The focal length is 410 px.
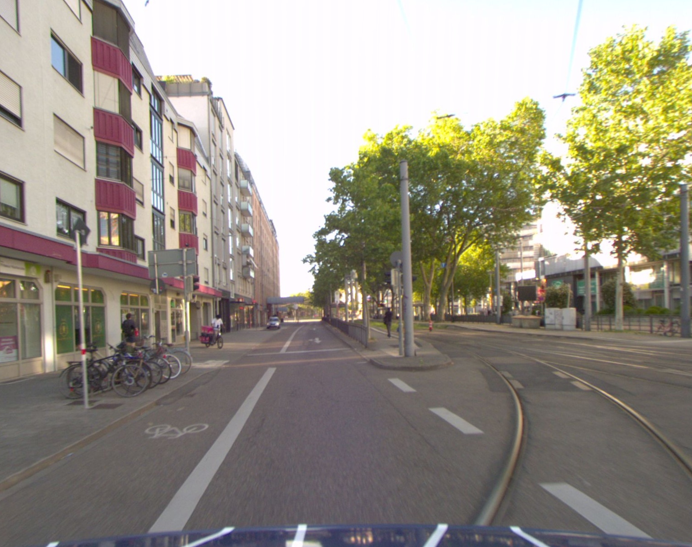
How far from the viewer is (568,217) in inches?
906

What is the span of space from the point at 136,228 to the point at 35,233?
759cm

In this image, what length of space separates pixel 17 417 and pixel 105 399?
5.56ft

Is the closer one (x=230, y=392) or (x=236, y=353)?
(x=230, y=392)

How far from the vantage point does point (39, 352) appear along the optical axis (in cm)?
1162

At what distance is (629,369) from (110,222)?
61.2 ft

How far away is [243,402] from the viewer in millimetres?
8218

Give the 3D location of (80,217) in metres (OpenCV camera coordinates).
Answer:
(-9.92, -2.06, 14.67)

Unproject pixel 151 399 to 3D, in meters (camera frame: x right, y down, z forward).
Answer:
(-4.19, 2.68, 8.19)

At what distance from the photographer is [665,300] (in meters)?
52.4

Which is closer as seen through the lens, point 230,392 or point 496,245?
point 230,392

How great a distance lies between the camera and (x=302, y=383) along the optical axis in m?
10.4

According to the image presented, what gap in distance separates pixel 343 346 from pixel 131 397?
15646mm

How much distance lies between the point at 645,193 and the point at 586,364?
603 inches

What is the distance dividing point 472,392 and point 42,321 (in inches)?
489

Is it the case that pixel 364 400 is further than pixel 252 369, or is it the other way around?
pixel 252 369

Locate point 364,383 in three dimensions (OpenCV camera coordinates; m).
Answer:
(0.42, 2.97, 11.08)

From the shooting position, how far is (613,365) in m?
14.1

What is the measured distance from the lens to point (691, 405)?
26.7ft

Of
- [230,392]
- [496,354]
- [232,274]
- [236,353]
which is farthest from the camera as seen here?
[232,274]

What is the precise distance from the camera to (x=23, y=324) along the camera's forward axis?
38.1ft

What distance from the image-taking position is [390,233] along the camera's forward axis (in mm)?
20796

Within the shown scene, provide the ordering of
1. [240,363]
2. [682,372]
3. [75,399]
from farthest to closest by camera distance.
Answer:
1. [240,363]
2. [682,372]
3. [75,399]
